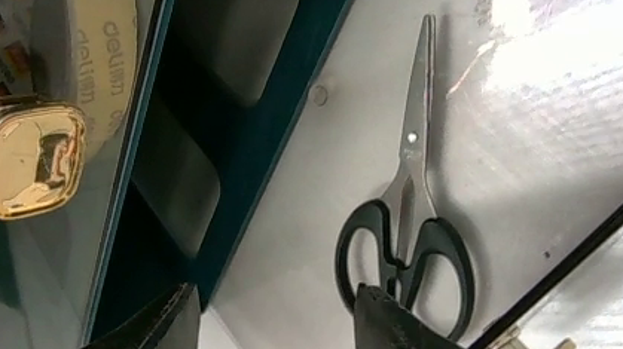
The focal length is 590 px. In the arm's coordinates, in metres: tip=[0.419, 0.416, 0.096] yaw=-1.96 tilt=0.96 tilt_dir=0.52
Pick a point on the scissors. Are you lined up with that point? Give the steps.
Scissors: pixel (406, 202)
Where the gripper would land if lowered vertically: (464, 220)
Gap right in the picture ≈ -0.022 m
Gap up in the picture ≈ 0.002 m
Picture right, in the arm's axes = (cos(yaw), sin(yaw)) = (cos(-1.96), sin(-1.96)) = (-0.379, -0.925)
Picture up, in the arm's axes = (-sin(yaw), cos(yaw)) = (0.925, -0.379)
Move = gap right * picture right + gap up * picture up = -0.022 * (-0.379, -0.925) + 0.002 * (0.925, -0.379) = (0.010, 0.020) m
New position = tip + move = (0.419, 0.416) + (0.010, 0.020) = (0.429, 0.436) m
Length of the move = sqrt(0.010^2 + 0.020^2) = 0.022 m
Lined up (within 0.02 m)? 0.022 >= 0.02, so no
